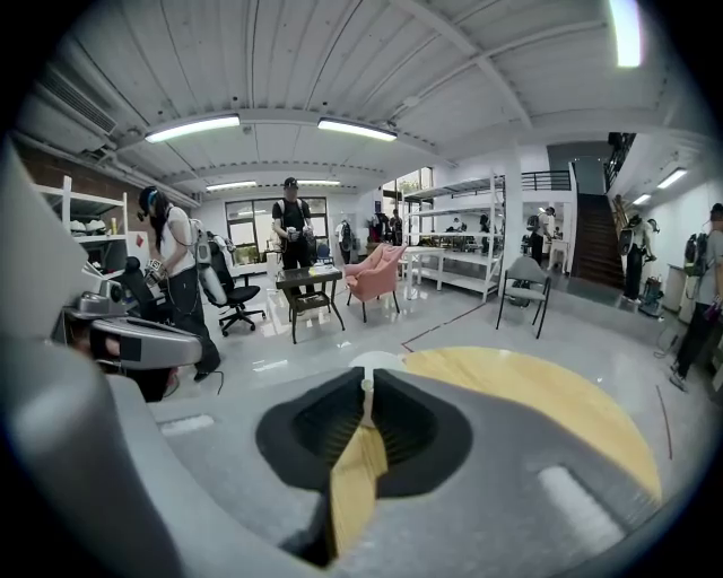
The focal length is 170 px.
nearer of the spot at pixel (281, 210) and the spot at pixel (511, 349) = the spot at pixel (511, 349)
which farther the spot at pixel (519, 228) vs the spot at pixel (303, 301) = the spot at pixel (519, 228)
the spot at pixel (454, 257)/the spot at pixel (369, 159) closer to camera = the spot at pixel (454, 257)
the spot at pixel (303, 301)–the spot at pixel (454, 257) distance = 2.5 m
